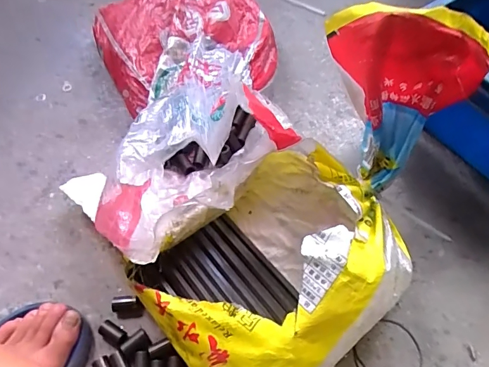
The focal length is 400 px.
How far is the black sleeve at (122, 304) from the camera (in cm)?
47.5
